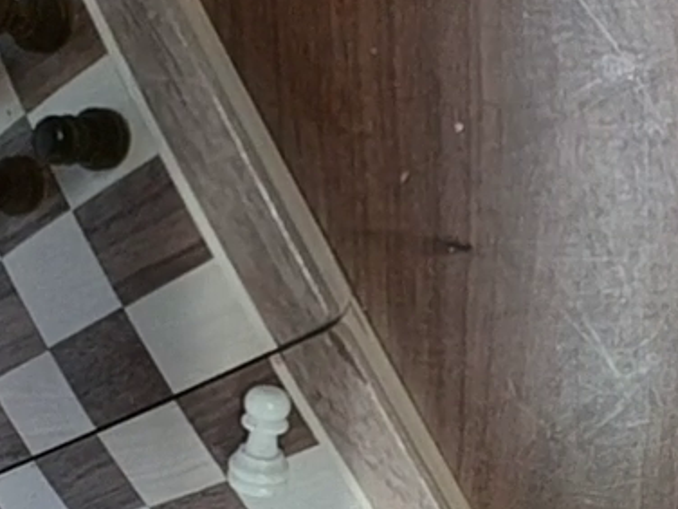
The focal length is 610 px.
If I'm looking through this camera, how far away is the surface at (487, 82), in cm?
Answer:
15.5 cm
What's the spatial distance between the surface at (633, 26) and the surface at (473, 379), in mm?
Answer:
112 mm
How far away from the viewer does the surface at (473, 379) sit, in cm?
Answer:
17.4 cm
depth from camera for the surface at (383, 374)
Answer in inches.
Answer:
6.3 in
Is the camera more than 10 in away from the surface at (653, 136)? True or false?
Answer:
False
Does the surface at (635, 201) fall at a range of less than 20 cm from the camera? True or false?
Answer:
True
